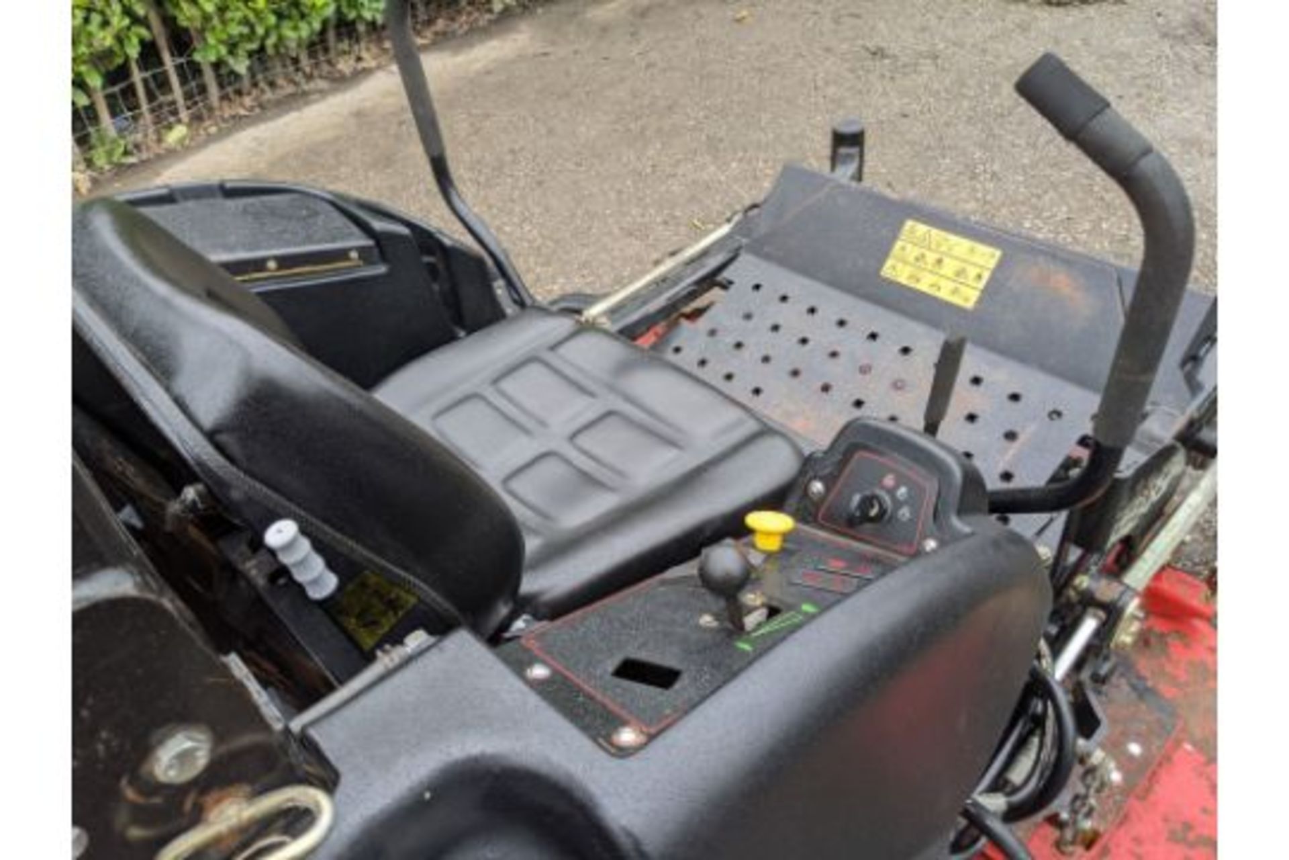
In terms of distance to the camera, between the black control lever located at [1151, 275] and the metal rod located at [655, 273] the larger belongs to the metal rod.
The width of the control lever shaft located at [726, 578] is 4 cm.
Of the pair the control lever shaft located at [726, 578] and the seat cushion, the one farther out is the seat cushion.
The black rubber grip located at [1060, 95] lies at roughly 117 cm from the camera.
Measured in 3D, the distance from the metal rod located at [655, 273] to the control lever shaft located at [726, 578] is 97 cm.
